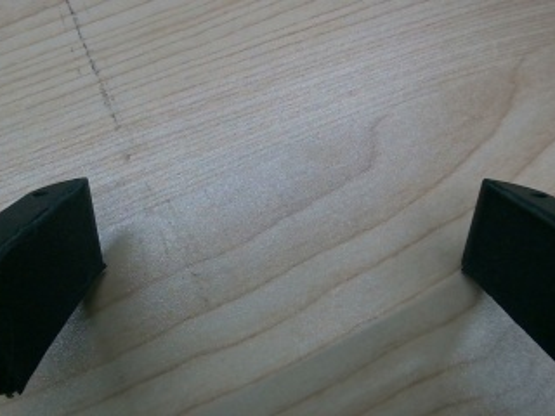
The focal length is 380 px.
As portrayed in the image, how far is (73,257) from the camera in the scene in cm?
7.2

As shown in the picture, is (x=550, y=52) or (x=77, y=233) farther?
(x=550, y=52)

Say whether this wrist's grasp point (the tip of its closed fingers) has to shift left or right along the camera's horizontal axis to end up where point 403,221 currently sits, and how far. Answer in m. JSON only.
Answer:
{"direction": "right", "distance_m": 0.029}

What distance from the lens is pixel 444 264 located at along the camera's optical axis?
9.9 centimetres

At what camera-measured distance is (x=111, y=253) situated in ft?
0.307

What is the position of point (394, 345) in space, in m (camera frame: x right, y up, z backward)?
(0.028, -0.033, -0.091)

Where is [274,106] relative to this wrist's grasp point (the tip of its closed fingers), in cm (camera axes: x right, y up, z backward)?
(-0.5, 3.7, -0.1)

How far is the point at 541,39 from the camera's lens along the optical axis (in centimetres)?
13.1

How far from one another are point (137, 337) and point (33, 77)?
8.6 centimetres

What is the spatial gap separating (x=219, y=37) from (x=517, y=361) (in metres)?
0.124

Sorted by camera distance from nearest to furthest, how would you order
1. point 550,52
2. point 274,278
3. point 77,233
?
point 77,233 → point 274,278 → point 550,52

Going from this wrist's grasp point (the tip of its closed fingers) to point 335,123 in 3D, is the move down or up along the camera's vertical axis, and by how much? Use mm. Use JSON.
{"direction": "up", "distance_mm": 31}

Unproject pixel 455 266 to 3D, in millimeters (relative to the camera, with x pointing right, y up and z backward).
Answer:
(46, -15, -99)

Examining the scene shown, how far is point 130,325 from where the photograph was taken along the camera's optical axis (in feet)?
0.288

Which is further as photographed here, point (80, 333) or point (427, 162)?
point (427, 162)

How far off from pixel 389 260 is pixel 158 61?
0.300ft

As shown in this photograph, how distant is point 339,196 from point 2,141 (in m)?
0.097

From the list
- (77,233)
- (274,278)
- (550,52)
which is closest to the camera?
(77,233)

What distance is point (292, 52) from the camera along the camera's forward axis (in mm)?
122

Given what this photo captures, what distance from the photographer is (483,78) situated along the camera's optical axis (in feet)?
0.404

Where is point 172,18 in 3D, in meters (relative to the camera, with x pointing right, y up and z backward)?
(-0.035, 0.064, -0.124)

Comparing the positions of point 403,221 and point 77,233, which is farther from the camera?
point 403,221

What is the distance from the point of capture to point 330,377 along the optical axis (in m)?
0.087

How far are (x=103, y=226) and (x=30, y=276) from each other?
37mm

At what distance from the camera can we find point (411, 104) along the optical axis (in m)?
0.117

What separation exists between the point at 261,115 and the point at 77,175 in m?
0.055

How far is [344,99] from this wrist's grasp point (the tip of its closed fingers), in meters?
0.043
